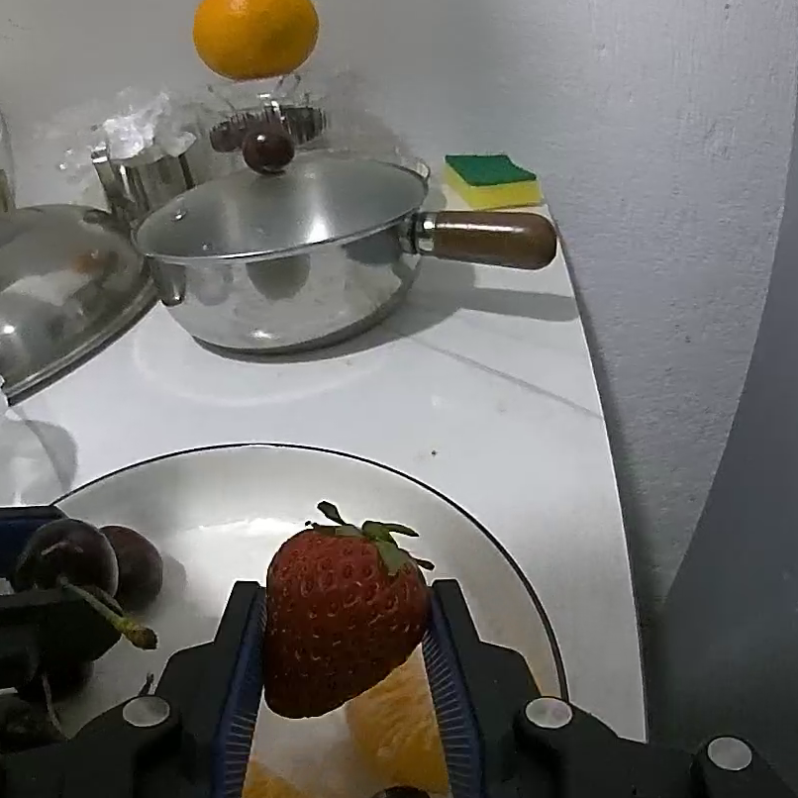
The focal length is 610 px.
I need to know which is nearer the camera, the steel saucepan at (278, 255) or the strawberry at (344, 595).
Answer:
Looking at the steel saucepan at (278, 255) and the strawberry at (344, 595), the camera sits closer to the strawberry.
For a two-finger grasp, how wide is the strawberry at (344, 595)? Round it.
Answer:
The real-world width of the strawberry at (344, 595) is close to 3 centimetres.
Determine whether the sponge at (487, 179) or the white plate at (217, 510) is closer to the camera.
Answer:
The nearer to the camera, of the sponge at (487, 179) and the white plate at (217, 510), is the white plate.
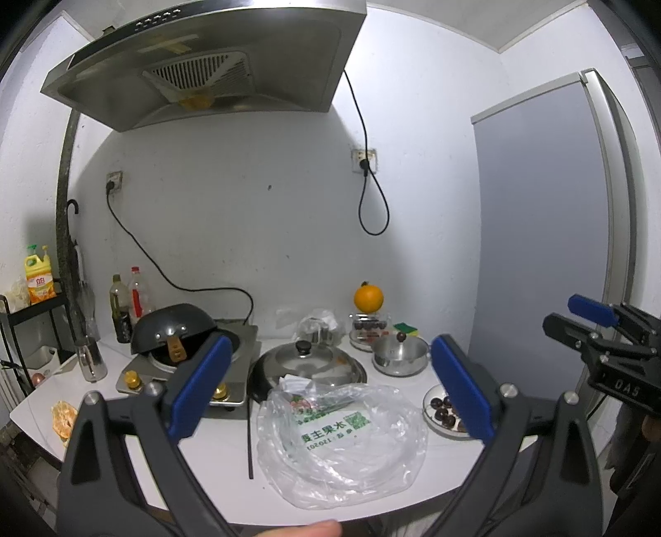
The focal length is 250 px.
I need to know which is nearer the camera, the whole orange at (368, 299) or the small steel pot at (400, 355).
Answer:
Looking at the whole orange at (368, 299) and the small steel pot at (400, 355), the camera sits closer to the small steel pot.
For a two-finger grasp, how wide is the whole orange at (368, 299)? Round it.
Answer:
The real-world width of the whole orange at (368, 299) is close to 9 centimetres.
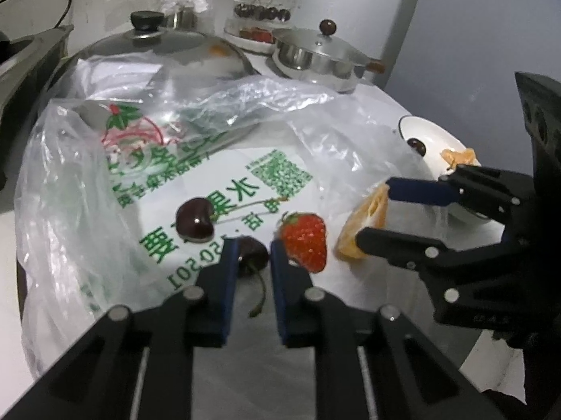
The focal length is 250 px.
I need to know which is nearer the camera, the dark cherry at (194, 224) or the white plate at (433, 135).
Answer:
Looking at the dark cherry at (194, 224) and the white plate at (433, 135), the camera sits closer to the dark cherry.
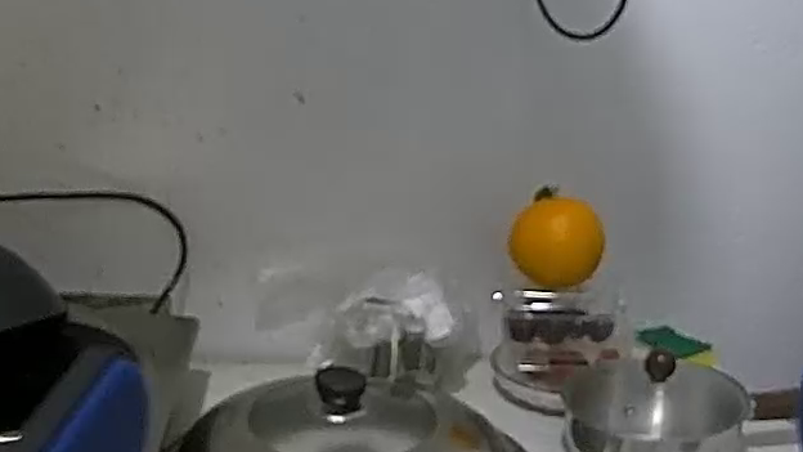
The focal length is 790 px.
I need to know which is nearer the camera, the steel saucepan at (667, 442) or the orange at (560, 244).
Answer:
Looking at the steel saucepan at (667, 442) and the orange at (560, 244), the camera sits closer to the steel saucepan.
